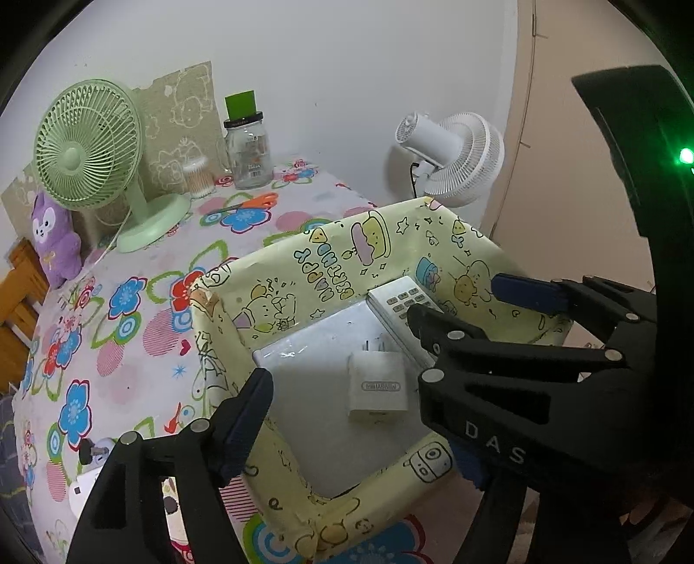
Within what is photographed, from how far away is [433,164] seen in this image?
0.601 meters

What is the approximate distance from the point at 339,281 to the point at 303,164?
0.418 m

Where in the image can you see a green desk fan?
(91, 148)

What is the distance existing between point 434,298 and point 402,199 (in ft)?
2.386

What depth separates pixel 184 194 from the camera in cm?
44.4

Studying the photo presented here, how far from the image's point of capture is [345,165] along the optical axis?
2.173 feet

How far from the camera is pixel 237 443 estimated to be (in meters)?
0.072

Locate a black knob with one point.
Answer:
[93,451]

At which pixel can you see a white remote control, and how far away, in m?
(401, 300), 0.222 m

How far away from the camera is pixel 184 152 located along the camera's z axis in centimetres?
41.9

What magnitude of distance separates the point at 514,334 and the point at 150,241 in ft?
1.679

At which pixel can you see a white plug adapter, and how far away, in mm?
(376, 388), 170 mm

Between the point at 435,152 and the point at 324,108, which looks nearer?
the point at 324,108

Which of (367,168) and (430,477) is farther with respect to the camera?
(367,168)

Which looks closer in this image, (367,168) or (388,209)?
(388,209)

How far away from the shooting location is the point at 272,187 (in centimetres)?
43.9

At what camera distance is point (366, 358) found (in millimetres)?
185

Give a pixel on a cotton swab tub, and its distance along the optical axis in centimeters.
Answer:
[198,174], 41.1 centimeters

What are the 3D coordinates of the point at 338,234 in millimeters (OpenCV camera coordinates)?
(-8, -48, 181)

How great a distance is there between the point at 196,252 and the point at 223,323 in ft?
0.760

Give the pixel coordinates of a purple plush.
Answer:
(54, 239)

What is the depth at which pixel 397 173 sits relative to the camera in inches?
30.38

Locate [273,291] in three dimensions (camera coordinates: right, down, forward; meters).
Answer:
(-0.052, -0.008, 0.179)
